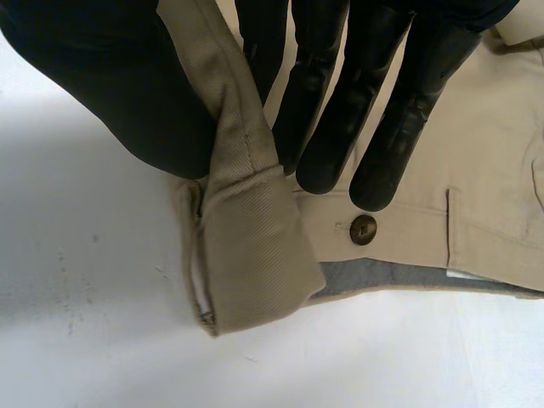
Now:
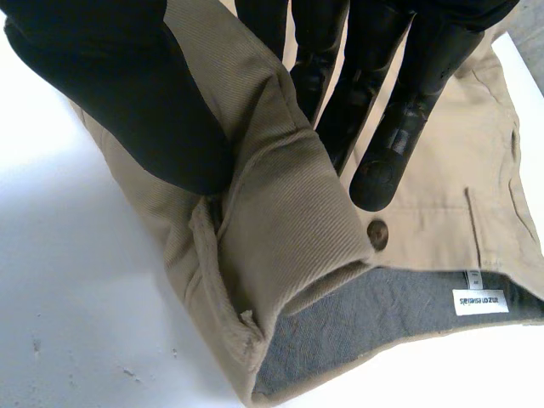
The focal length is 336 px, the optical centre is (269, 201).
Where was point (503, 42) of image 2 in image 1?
out of view
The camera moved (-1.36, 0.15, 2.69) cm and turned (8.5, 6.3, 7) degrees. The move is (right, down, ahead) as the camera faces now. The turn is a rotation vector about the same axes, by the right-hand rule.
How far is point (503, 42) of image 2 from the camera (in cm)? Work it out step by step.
Match in image 1: out of view, so can't triangulate
Depth by eye ~ 60.0 cm
